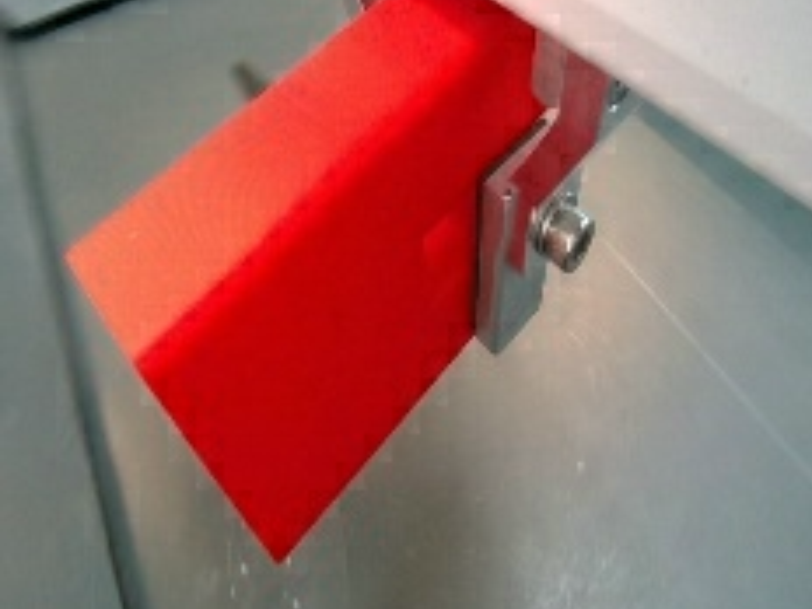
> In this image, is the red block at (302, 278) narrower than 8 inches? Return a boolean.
true
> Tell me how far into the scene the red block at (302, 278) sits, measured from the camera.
roughly 9.3 centimetres
